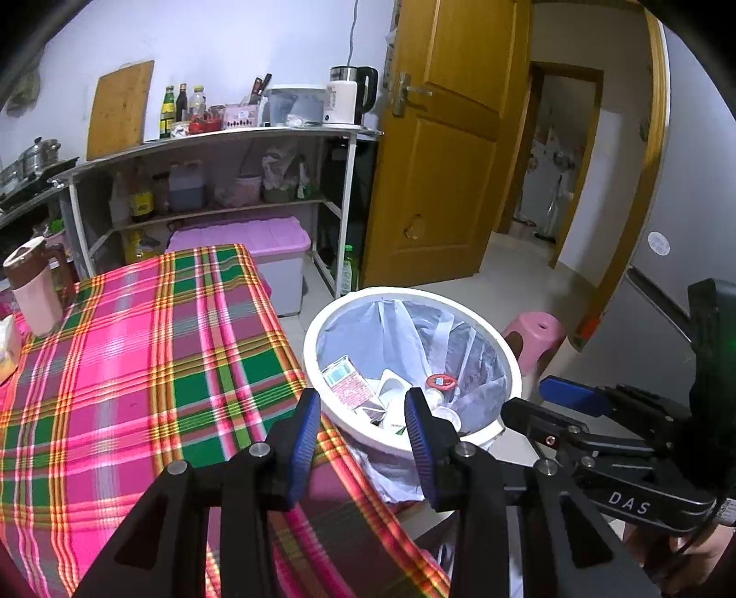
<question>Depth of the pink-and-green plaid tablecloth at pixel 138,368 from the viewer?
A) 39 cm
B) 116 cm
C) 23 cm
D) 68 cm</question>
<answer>C</answer>
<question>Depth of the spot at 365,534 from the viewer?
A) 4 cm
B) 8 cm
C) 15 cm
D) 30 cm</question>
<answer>C</answer>
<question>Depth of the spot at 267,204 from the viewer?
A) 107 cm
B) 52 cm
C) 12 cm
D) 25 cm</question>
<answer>A</answer>
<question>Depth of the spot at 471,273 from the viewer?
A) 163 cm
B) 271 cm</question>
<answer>A</answer>
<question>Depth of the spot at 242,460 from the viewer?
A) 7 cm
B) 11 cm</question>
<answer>A</answer>
